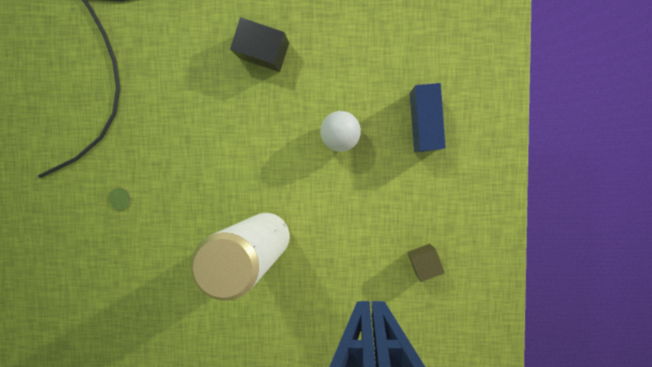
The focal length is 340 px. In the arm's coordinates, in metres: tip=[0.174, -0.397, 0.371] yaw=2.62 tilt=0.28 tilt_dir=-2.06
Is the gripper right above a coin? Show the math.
Coin: at (120, 198)
Spot straight below the gripper: (358, 209)
Offset right in the picture: about -0.273 m
Offset up in the picture: about 0.014 m
Picture right, in the arm's axes = (cos(yaw), sin(yaw)) = (cos(2.62), sin(2.62)) = (-0.867, 0.498)
Picture up, in the arm's axes = (-sin(yaw), cos(yaw)) = (-0.498, -0.867)
Move = offset right * picture right + offset up * picture up = -0.273 * (-0.867, 0.498) + 0.014 * (-0.498, -0.867) = (0.230, -0.148) m
New position = tip + move = (0.174, -0.397) + (0.230, -0.148) = (0.404, -0.545) m
Length of the move = sqrt(0.230^2 + (-0.148)^2) = 0.274 m
Lined up (within 0.02 m)? 0.274 >= 0.02, so no
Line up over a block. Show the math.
Block: at (426, 262)
Spot straight below the gripper: (358, 209)
Offset right in the picture: about 0.072 m
Offset up in the picture: about -0.053 m
Picture right, in the arm's axes = (cos(yaw), sin(yaw)) = (cos(2.62), sin(2.62)) = (-0.867, 0.498)
Picture up, in the arm's axes = (-sin(yaw), cos(yaw)) = (-0.498, -0.867)
Move = offset right * picture right + offset up * picture up = 0.072 * (-0.867, 0.498) + (-0.053) * (-0.498, -0.867) = (-0.036, 0.082) m
New position = tip + move = (0.174, -0.397) + (-0.036, 0.082) = (0.138, -0.315) m
Length of the move = sqrt((-0.036)^2 + 0.082^2) = 0.090 m
Lined up to begin with (within 0.02 m)? 0.090 >= 0.02, so no
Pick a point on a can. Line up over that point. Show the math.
Can: at (239, 256)
Spot straight below the gripper: (358, 209)
Offset right in the picture: about -0.092 m
Offset up in the picture: about -0.021 m
Picture right, in the arm's axes = (cos(yaw), sin(yaw)) = (cos(2.62), sin(2.62)) = (-0.867, 0.498)
Picture up, in the arm's axes = (-sin(yaw), cos(yaw)) = (-0.498, -0.867)
Move = offset right * picture right + offset up * picture up = -0.092 * (-0.867, 0.498) + (-0.021) * (-0.498, -0.867) = (0.090, -0.028) m
New position = tip + move = (0.174, -0.397) + (0.090, -0.028) = (0.264, -0.425) m
Length of the move = sqrt(0.090^2 + (-0.028)^2) = 0.094 m
Lined up to begin with (within 0.02 m)? 0.094 >= 0.02, so no
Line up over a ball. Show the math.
Ball: at (340, 130)
Spot straight below the gripper: (358, 209)
Offset right in the picture: about -0.018 m
Offset up in the picture: about 0.084 m
Picture right, in the arm's axes = (cos(yaw), sin(yaw)) = (cos(2.62), sin(2.62)) = (-0.867, 0.498)
Picture up, in the arm's axes = (-sin(yaw), cos(yaw)) = (-0.498, -0.867)
Move = offset right * picture right + offset up * picture up = -0.018 * (-0.867, 0.498) + 0.084 * (-0.498, -0.867) = (-0.026, -0.082) m
New position = tip + move = (0.174, -0.397) + (-0.026, -0.082) = (0.148, -0.479) m
Length of the move = sqrt((-0.026)^2 + (-0.082)^2) = 0.086 m
Lined up to begin with (within 0.02 m)? 0.086 >= 0.02, so no
